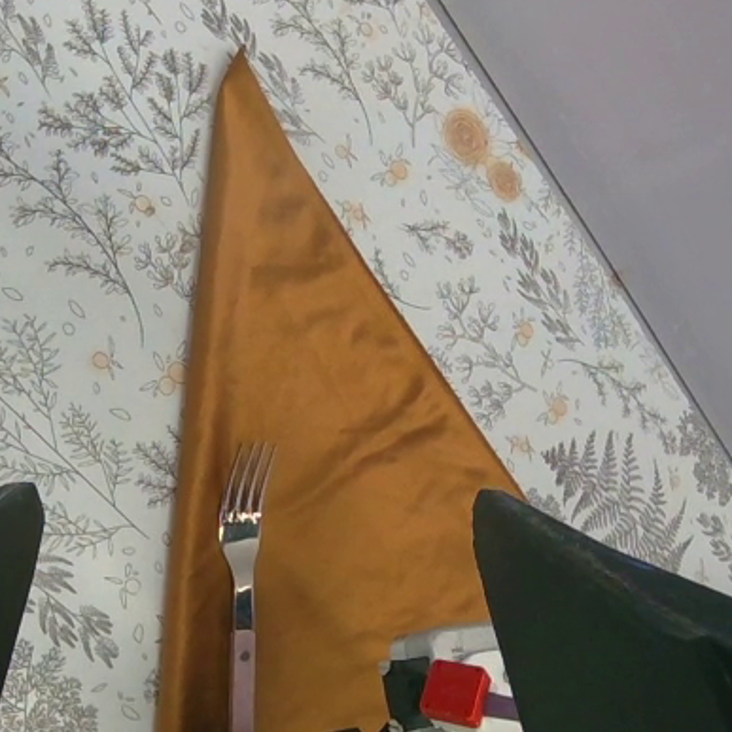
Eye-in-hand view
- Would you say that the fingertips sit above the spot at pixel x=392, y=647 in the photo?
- Yes.
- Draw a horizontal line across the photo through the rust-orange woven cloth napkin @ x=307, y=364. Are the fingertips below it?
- Yes.
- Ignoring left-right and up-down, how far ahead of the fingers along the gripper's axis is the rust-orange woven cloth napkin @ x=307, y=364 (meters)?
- Around 0.217 meters forward.
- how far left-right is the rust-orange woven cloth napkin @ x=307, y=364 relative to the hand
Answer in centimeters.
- Estimate: 2.7 centimeters to the right.
